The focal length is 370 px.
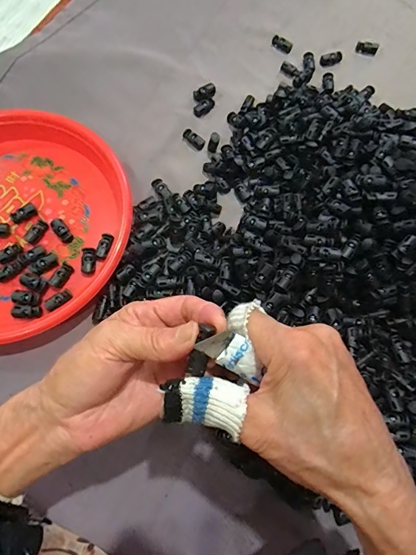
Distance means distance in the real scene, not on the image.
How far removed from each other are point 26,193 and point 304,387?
0.378 metres

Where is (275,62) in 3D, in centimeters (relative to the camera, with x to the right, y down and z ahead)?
(8.8, -28.1, 48.2)

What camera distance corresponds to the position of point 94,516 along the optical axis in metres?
0.322

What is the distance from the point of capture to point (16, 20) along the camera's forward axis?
1.648ft

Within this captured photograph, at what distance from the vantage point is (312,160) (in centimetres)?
40.8

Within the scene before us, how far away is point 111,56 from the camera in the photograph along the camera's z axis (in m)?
0.473

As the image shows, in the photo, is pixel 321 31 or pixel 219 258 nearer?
pixel 219 258

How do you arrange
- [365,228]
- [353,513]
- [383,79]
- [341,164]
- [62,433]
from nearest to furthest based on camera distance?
[353,513], [62,433], [365,228], [341,164], [383,79]

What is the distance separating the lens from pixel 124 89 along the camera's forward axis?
45.6 centimetres

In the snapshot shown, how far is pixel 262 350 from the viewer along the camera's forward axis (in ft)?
0.622

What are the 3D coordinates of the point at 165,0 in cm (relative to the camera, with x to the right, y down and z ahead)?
(-5.8, -38.1, 50.9)

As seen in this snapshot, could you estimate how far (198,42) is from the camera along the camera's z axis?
1.602 feet

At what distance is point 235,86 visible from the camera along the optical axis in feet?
1.528

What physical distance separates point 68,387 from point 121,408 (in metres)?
0.036

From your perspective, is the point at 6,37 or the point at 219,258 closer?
the point at 219,258

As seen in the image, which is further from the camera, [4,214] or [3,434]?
[4,214]

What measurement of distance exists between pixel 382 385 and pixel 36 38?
0.577 metres

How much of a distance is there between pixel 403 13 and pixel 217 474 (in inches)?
24.76

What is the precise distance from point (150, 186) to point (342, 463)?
0.338 metres

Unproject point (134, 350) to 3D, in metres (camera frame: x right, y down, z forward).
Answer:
(-0.041, 0.040, 0.205)

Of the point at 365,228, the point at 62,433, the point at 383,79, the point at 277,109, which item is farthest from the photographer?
the point at 383,79

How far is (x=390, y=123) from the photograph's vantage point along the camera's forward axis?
0.410 metres

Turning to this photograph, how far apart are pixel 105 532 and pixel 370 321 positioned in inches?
11.90
